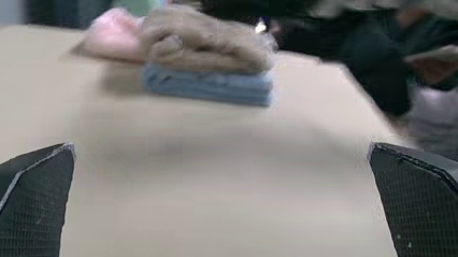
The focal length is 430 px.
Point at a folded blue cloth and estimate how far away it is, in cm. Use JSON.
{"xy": [211, 86], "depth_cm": 48.7}
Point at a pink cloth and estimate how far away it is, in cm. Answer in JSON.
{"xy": [113, 34], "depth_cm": 61.5}
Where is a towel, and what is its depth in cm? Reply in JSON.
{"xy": [204, 41], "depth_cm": 47.2}
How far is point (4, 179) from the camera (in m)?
0.07
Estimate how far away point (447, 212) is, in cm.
7.1
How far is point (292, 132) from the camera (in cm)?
42.2
